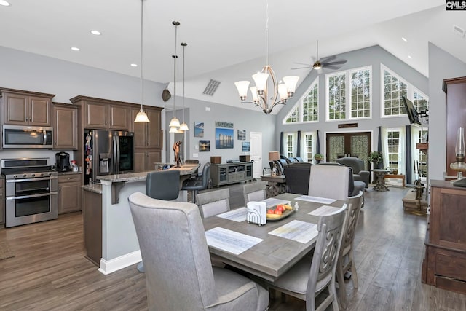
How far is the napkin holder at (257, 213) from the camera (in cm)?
197.4
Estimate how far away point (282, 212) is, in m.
2.139
